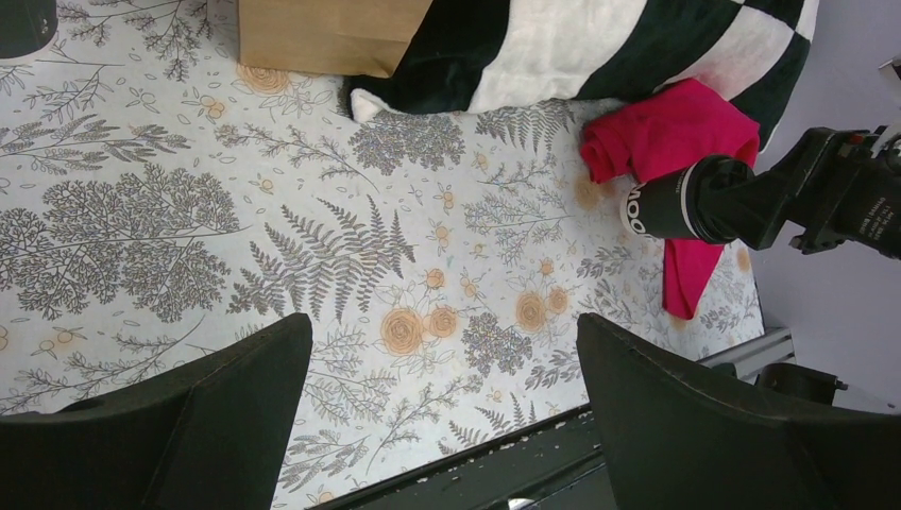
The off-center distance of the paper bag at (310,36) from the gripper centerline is 3.9 inches left.
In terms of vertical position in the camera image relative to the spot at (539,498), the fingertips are further up.
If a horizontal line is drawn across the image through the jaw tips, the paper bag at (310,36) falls above it.
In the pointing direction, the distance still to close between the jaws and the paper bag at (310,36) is 9.7 inches.
